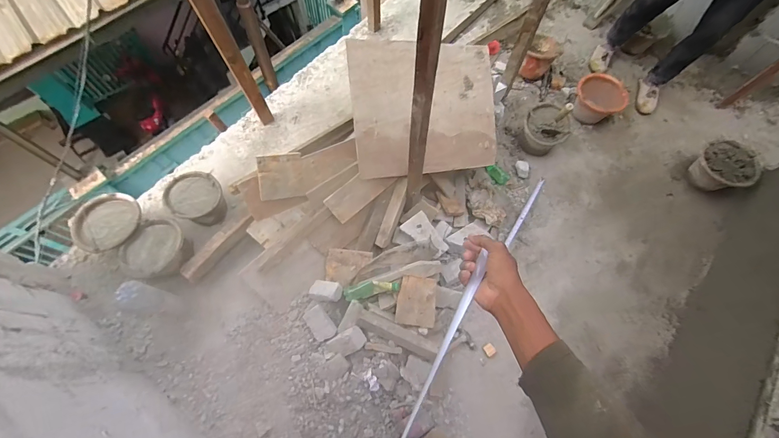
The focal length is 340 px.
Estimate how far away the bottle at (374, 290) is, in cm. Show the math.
Opposite edges: (343, 294), (400, 282)
Real span ≈ 22.8 cm
Span in pixels = √((400 - 343)² + (294 - 282)²) = 58 px
Distance from the camera = focal length × real span / span in pixels = 340 × 22.8 / 58 = 133.7 cm
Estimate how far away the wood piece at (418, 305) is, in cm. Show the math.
Opposite edges: (415, 276), (415, 327)
Real span ≈ 19.7 cm
Span in pixels = 327 - 276 = 51 px
Distance from the camera = focal length × real span / span in pixels = 340 × 19.7 / 51 = 131.3 cm
